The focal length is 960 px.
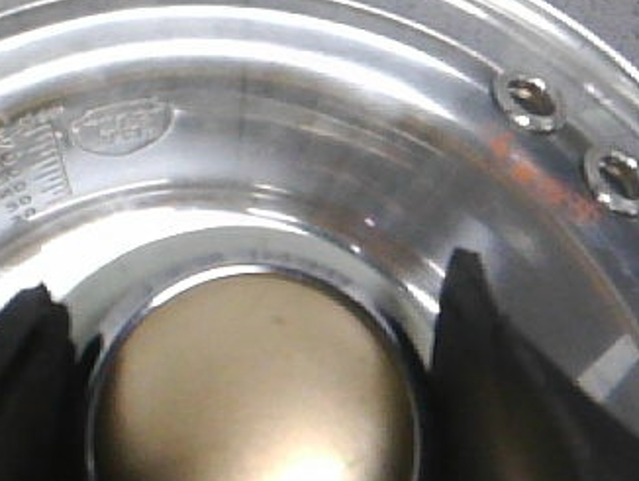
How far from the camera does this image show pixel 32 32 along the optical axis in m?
0.18

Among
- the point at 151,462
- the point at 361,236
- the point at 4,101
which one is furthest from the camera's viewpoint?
the point at 361,236

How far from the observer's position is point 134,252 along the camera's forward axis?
5.26 inches

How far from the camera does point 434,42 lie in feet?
0.62

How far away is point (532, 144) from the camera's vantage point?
188 mm

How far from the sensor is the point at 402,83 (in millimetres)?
190

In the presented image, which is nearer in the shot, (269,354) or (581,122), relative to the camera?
(269,354)

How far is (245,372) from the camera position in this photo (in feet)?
0.36

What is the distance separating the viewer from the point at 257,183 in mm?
207

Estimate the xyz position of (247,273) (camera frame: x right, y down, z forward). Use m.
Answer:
(-0.009, 0.004, 0.116)

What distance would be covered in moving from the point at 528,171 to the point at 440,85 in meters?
0.02

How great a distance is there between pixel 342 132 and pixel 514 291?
0.05 m

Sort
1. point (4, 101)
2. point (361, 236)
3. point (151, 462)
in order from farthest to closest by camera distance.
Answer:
1. point (361, 236)
2. point (4, 101)
3. point (151, 462)

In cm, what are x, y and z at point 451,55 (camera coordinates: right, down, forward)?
(2.6, -3.6, 18.9)

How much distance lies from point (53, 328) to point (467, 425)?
47mm

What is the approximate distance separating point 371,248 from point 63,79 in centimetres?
7.3

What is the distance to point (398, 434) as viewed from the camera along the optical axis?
0.11m

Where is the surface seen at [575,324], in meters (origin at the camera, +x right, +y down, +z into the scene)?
(0.049, 0.016, 0.192)

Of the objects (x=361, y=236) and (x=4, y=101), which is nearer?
(x=4, y=101)

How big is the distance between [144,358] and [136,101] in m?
0.09

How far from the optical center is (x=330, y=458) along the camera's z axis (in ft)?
0.35

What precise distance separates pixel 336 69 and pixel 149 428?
0.337ft

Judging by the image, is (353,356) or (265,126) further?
(265,126)
